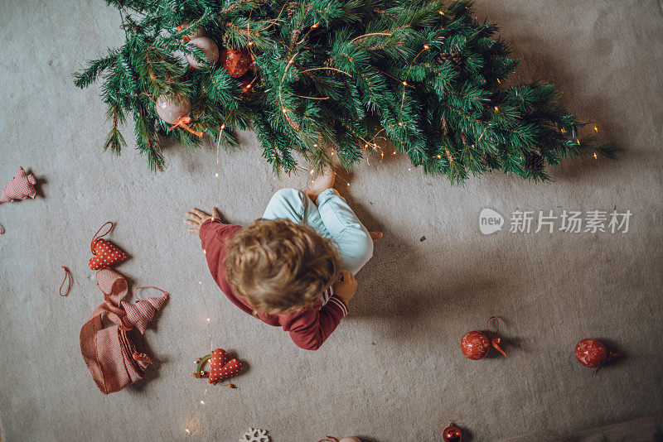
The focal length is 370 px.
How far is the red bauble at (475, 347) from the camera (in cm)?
116.9
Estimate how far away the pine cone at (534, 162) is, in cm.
110.6
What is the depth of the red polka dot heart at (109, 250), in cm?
121.7
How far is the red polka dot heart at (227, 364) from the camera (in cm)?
120.9
